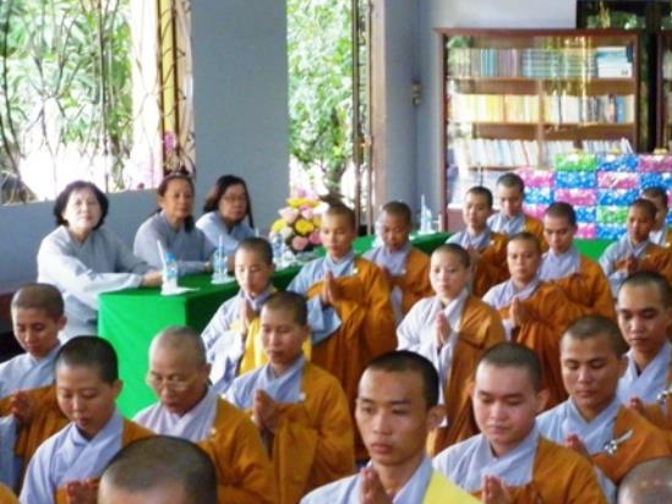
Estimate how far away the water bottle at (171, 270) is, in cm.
1020.0
